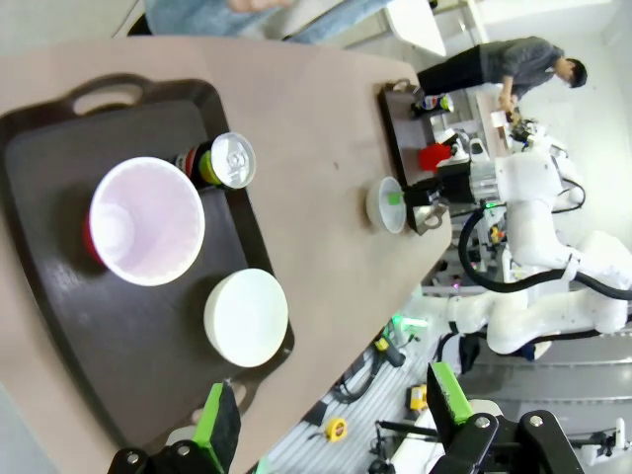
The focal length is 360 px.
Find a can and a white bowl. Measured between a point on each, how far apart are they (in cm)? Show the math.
Can: at (222, 162), depth ≈ 32.1 cm
White bowl: at (387, 216), depth ≈ 71.2 cm
Offset in the image plane ≈ 23.3 cm
Depth offset = 71.2 - 32.1 = 39.1 cm
Straight-line distance = sqrt(offset in the image plane^2 + depth offset^2) = sqrt(23.3^2 + 39.1^2) = 45.5 cm
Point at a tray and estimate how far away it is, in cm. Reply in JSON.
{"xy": [136, 351], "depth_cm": 33.4}
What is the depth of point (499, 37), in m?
3.25
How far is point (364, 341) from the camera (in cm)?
68.7
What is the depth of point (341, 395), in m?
0.83
